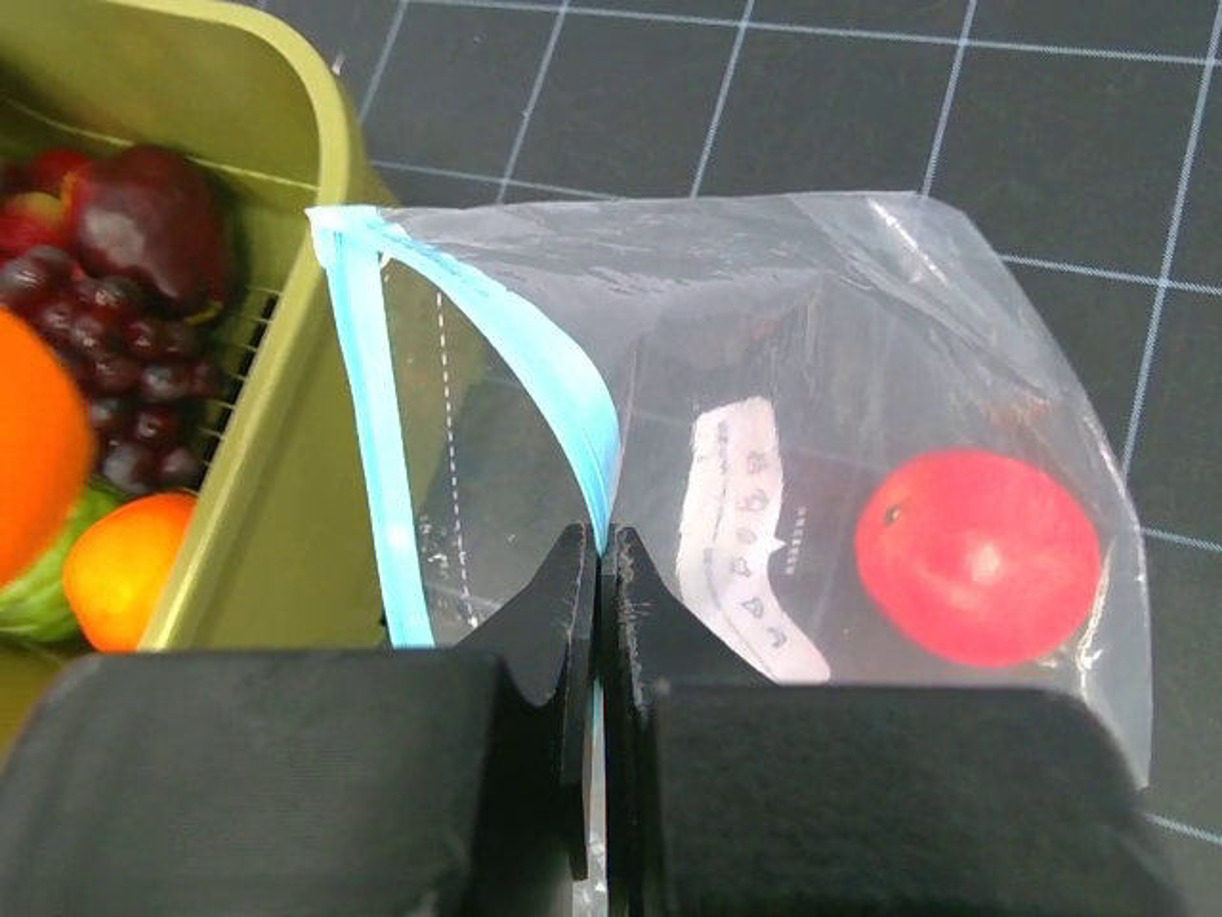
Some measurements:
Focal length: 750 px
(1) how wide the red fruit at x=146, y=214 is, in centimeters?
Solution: Approx. 6.7 cm.
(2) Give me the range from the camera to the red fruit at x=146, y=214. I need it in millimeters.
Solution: Approx. 343 mm.
